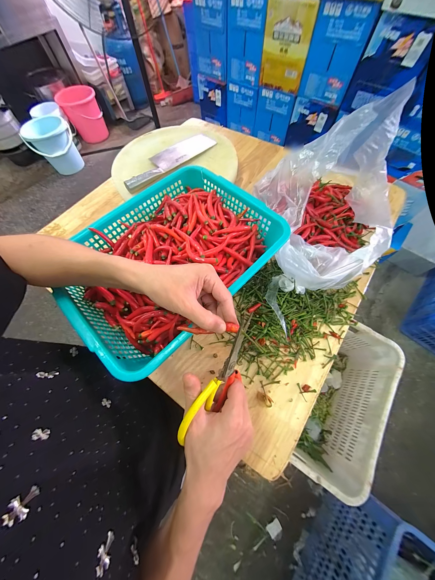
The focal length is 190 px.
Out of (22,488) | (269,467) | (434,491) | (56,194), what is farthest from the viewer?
(56,194)

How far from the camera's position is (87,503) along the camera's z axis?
189mm

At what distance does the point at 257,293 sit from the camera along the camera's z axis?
1.359ft

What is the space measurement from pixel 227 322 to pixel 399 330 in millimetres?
1387

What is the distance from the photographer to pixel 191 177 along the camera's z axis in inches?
17.39

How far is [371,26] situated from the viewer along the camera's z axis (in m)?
0.714

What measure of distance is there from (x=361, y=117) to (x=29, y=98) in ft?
9.189

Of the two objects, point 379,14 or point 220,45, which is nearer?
point 379,14

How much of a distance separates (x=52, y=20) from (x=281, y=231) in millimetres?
2683

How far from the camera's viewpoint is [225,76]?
1.143m

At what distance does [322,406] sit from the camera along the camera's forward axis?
0.969 m

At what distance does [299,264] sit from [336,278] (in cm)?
6.5

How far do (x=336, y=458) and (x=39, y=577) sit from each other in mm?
1012

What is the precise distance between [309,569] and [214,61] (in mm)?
2443

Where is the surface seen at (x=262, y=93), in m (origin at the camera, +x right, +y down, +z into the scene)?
(0.255, -1.105, 1.073)

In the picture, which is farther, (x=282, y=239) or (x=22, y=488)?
(x=282, y=239)

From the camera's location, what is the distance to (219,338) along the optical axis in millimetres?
387

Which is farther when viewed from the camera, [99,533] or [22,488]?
[99,533]

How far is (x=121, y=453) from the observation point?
26.2 cm

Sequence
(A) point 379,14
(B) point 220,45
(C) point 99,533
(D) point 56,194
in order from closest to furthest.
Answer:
(C) point 99,533 < (A) point 379,14 < (B) point 220,45 < (D) point 56,194

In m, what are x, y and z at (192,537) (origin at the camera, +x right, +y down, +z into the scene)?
(-0.028, 0.283, 0.218)

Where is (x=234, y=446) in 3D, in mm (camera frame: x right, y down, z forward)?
(21, 195, 239)

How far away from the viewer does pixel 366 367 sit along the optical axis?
0.926m
